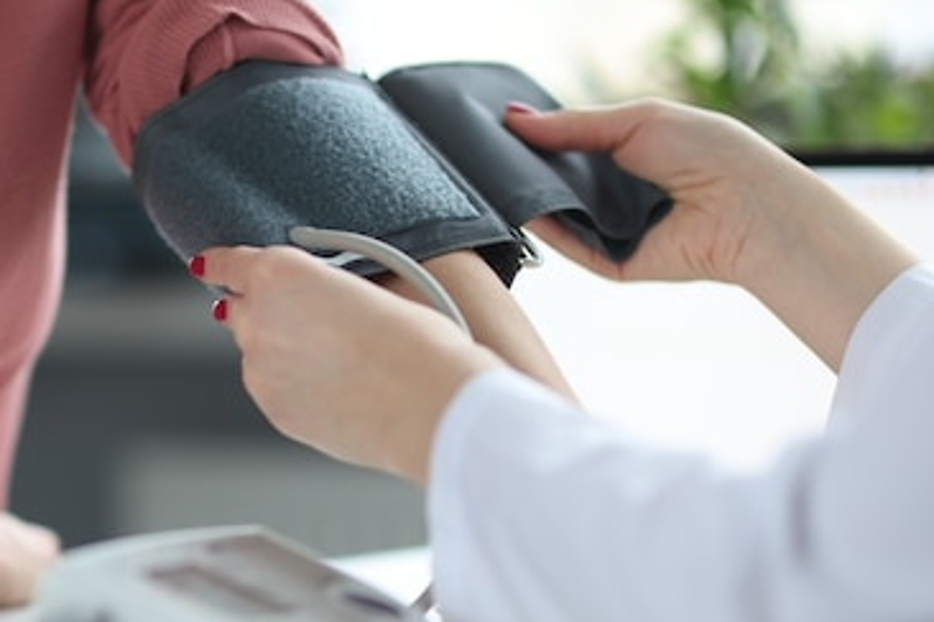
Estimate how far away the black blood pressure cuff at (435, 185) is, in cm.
143.6
